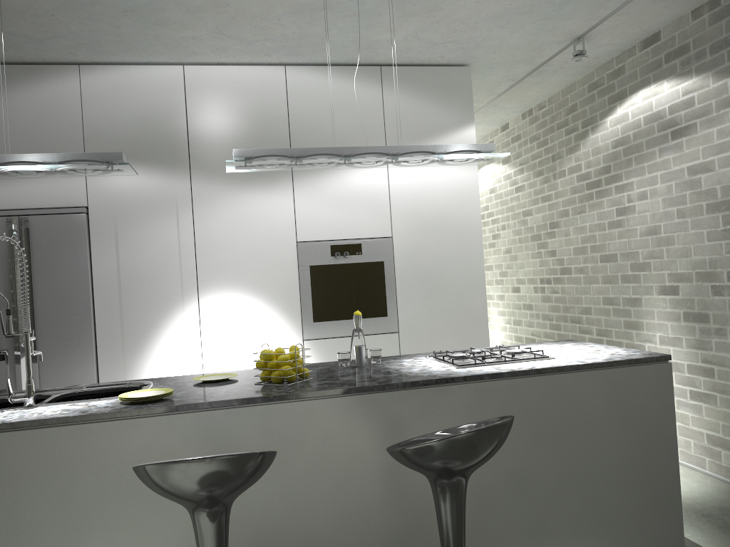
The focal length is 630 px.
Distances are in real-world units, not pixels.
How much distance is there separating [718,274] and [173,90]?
376 centimetres

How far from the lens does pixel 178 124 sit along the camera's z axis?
171 inches

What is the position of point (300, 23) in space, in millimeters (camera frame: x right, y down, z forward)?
(-391, -1519, 3832)

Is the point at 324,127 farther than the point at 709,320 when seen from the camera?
Yes

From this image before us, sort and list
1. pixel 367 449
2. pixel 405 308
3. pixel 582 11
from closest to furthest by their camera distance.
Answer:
pixel 367 449 → pixel 582 11 → pixel 405 308

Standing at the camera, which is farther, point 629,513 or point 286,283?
point 286,283

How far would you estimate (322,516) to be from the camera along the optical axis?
2579 mm

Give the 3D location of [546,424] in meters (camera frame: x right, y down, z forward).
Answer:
(0.80, 0.67, 2.79)

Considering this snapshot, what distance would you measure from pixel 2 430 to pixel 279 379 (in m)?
1.08

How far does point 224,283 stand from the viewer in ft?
14.4

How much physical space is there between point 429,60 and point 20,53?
9.00 feet

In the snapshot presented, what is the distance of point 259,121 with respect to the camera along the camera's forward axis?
4.45 meters

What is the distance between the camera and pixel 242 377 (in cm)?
310

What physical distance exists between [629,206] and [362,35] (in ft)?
7.77

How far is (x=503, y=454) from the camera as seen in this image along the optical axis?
9.00ft

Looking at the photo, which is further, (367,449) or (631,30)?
(631,30)

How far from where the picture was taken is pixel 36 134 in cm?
416

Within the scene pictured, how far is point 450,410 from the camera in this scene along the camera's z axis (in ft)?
8.86

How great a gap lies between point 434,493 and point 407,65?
343 cm

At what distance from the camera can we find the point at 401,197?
15.3ft

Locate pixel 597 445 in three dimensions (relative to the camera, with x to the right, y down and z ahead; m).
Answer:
(1.04, 0.77, 2.84)

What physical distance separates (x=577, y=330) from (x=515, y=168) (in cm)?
192

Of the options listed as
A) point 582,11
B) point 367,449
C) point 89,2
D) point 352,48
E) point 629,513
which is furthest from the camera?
point 352,48
